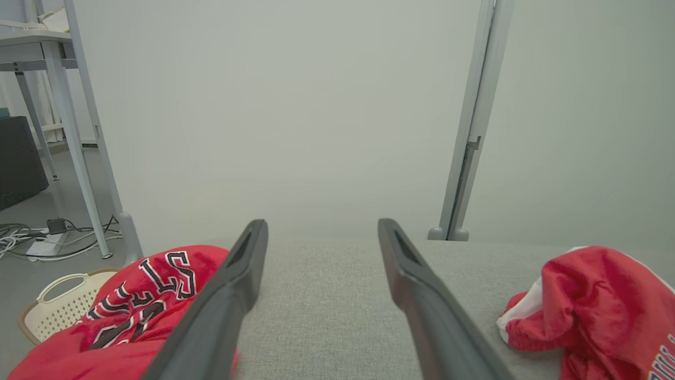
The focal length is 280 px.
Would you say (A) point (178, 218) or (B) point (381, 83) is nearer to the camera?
(B) point (381, 83)

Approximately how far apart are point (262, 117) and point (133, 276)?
0.520 metres

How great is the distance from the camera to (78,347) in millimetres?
207

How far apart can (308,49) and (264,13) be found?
0.123m

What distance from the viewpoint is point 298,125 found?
0.721m

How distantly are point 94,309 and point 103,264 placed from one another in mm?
987

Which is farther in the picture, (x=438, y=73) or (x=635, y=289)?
(x=438, y=73)

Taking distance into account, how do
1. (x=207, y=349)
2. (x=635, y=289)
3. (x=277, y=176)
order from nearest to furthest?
1. (x=207, y=349)
2. (x=635, y=289)
3. (x=277, y=176)

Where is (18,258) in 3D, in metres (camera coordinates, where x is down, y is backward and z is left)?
(0.264, -0.975, 1.257)

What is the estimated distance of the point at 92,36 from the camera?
0.657 meters

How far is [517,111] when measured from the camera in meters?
0.695

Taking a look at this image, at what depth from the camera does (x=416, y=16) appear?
0.637m

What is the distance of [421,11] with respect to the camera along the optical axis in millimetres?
633

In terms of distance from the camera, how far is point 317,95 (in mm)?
695

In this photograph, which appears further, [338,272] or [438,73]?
[438,73]

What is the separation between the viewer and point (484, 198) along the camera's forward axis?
77.2 centimetres

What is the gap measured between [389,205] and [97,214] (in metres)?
1.073

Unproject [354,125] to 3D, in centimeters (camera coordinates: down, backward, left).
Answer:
(-16.4, -71.8, -4.2)

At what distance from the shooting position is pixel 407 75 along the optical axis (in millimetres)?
677

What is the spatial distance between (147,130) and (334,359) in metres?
0.772

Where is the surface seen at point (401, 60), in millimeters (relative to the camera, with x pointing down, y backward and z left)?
(-301, -667, -148)

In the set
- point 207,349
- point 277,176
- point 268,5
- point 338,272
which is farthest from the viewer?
point 277,176

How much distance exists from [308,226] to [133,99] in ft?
1.883
